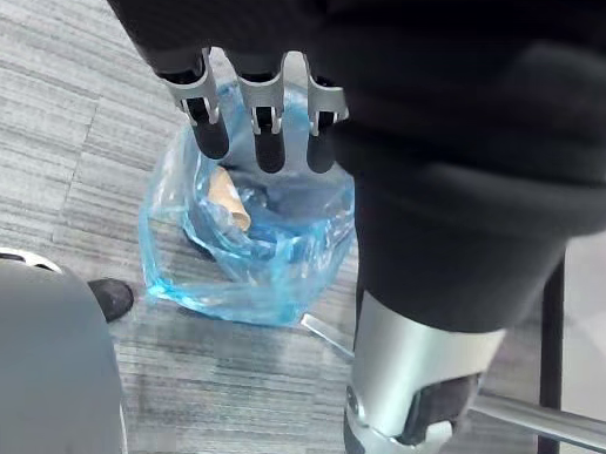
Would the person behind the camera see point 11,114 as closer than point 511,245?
No

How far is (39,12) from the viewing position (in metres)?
0.56

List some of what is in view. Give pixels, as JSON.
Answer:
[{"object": "blue bag", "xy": [244, 255]}]

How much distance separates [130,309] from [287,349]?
0.851 ft

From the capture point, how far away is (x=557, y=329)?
2.809ft

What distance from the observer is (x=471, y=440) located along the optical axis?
750 mm

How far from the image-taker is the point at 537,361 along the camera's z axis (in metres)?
0.85

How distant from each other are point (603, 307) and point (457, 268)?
1.01m

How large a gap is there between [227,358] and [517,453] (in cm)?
72.2

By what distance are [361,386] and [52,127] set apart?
2.013ft

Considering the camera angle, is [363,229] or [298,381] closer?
[363,229]

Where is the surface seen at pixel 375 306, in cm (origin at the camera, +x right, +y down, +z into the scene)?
(1.9, 2.1, 9.0)

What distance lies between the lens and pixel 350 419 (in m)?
0.12

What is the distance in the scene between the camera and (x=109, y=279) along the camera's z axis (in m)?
0.55

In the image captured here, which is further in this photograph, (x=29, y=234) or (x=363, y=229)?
(x=29, y=234)

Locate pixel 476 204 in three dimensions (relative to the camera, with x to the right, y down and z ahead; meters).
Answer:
(0.029, -0.004, 0.058)

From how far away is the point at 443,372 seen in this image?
0.09 meters

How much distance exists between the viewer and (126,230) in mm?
567
